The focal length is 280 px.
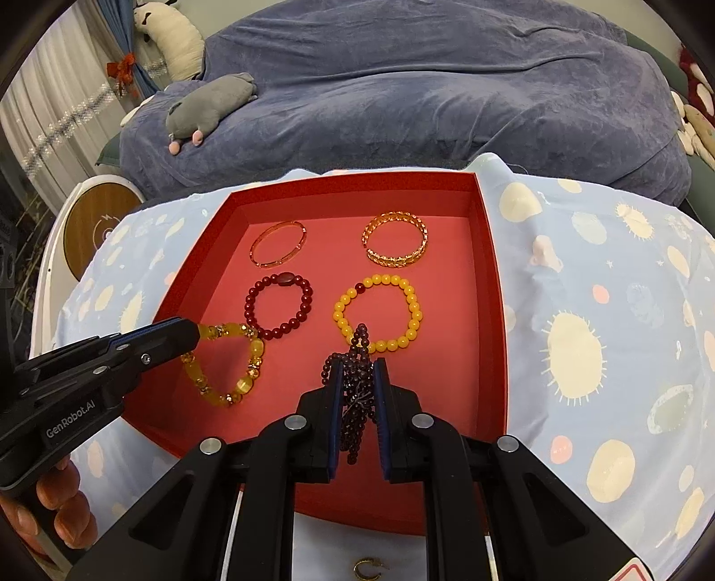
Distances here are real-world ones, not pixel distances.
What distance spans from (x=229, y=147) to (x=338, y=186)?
2.481 feet

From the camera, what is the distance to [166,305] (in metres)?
0.188

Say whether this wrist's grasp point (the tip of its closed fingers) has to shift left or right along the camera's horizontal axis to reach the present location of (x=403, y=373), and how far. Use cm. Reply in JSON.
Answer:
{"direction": "right", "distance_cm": 2.7}

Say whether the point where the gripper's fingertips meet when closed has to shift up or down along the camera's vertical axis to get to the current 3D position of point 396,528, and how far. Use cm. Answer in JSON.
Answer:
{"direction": "down", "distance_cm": 6.5}

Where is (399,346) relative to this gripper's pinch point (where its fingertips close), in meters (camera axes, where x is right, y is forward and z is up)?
(0.026, 0.050, 0.006)

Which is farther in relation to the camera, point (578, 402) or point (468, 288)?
point (468, 288)

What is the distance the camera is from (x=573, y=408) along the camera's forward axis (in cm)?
12.9

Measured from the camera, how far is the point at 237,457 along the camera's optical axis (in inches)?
2.70

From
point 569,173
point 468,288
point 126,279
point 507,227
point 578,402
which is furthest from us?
point 569,173

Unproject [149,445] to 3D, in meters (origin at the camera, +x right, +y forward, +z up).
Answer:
(-0.185, 0.167, -0.128)

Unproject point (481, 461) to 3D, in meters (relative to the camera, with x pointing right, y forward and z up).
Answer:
(0.036, 0.065, -0.047)

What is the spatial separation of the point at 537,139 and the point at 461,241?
0.618 meters

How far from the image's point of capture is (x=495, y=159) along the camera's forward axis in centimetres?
24.5

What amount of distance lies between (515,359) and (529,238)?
0.102 metres

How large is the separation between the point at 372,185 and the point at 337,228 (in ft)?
0.176

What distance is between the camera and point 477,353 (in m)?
0.168

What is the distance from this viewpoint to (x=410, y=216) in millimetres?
236

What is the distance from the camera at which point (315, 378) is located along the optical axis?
0.181m

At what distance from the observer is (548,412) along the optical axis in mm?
129

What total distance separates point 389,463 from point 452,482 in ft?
0.064

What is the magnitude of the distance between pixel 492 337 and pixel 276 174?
32.60 inches

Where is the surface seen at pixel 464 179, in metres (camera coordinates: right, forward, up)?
(0.087, 0.202, 0.100)

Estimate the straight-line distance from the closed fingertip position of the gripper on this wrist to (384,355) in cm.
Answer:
5.4

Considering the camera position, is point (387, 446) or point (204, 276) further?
point (204, 276)

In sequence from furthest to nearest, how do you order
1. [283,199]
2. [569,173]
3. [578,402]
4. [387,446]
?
1. [569,173]
2. [283,199]
3. [578,402]
4. [387,446]

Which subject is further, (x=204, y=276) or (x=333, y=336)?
(x=204, y=276)

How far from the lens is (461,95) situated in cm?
55.1
